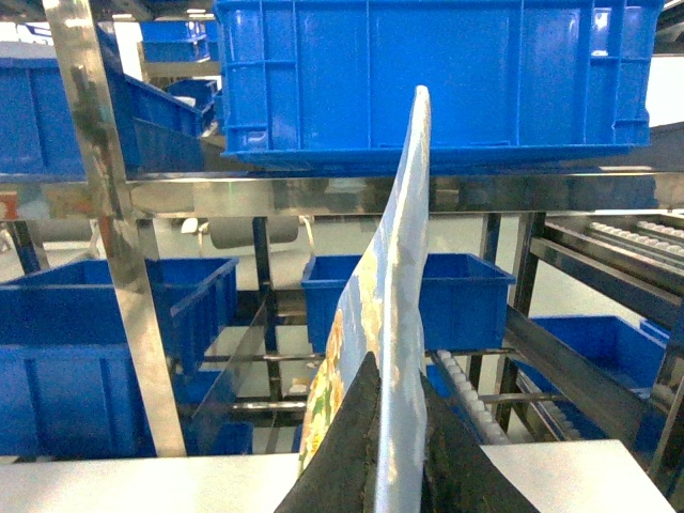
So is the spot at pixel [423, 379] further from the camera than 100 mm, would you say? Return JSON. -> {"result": false}
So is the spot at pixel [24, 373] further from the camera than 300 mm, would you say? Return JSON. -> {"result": true}
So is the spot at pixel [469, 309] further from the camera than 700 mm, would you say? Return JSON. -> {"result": true}
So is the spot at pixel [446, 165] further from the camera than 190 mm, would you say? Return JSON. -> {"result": true}
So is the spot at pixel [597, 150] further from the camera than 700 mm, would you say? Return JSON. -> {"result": false}
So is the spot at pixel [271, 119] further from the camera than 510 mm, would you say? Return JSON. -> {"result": false}
